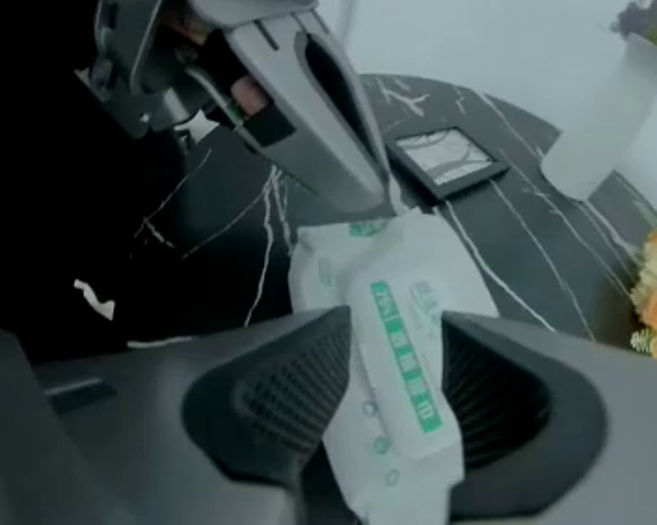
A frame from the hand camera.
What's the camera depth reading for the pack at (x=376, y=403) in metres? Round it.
Around 0.13 m.
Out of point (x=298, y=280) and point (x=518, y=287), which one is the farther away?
Probably point (x=518, y=287).
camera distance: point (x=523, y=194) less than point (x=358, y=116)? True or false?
False
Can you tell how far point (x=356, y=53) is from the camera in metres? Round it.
Close to 0.57 m.
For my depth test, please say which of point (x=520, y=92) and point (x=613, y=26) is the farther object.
The farther one is point (x=520, y=92).
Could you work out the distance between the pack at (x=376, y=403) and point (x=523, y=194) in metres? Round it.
Looks like 0.31 m.
